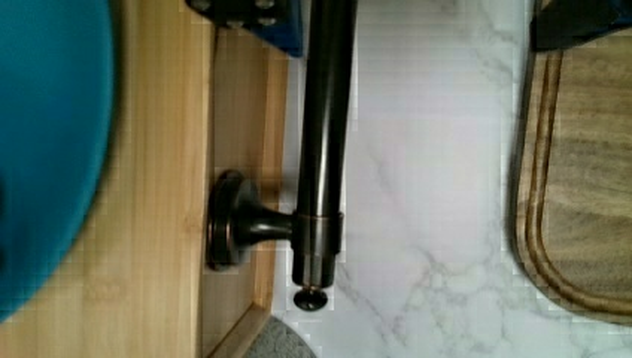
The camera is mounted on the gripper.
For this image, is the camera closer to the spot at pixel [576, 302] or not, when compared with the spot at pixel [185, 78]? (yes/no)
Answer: no
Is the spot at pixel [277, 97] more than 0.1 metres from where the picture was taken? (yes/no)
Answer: yes
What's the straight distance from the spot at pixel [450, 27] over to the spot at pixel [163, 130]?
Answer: 0.189 metres
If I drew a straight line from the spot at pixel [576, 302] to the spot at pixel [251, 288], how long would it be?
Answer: 0.197 metres
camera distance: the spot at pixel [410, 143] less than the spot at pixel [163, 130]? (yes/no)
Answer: no
